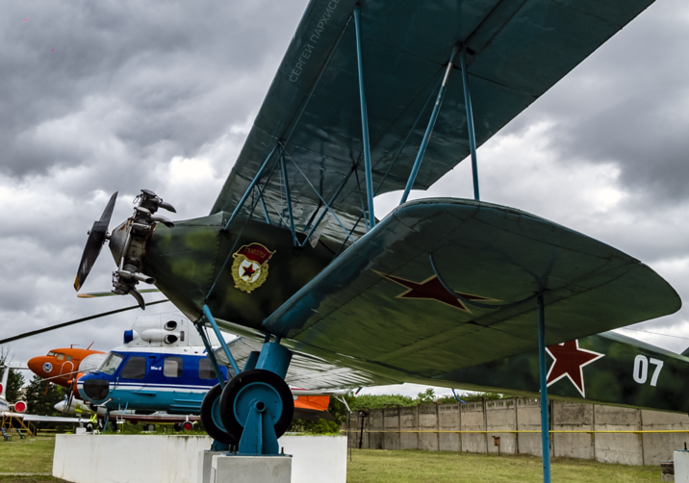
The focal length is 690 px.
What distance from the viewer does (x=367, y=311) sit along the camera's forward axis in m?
5.33

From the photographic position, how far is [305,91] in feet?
21.4

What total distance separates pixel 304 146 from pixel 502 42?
2.50 meters

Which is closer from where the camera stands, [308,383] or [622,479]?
[308,383]

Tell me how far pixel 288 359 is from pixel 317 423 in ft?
55.1

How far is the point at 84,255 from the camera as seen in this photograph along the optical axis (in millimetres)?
7186

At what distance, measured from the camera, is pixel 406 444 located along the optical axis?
3424 cm

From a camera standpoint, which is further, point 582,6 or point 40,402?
point 40,402

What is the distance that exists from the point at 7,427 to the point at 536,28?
38252 mm

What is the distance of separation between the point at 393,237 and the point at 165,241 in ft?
12.5

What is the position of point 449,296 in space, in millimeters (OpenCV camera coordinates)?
(700, 363, 4541)

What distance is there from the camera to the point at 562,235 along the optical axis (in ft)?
11.6

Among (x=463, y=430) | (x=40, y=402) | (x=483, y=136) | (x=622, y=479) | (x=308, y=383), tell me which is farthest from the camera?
(x=40, y=402)

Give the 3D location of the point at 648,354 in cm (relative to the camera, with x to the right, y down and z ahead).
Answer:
(360, 134, 807)

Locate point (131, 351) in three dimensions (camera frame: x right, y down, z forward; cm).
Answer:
(-586, 302, 1935)

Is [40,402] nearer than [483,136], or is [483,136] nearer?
[483,136]

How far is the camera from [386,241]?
13.2ft

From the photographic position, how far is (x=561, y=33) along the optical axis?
551cm

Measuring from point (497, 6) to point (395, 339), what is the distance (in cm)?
286

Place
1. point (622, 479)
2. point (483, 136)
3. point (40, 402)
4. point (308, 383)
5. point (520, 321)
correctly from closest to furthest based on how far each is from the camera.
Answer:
point (520, 321) < point (483, 136) < point (308, 383) < point (622, 479) < point (40, 402)

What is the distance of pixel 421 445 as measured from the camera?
3292cm

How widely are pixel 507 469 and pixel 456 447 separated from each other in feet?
34.9

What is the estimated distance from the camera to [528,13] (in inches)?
210
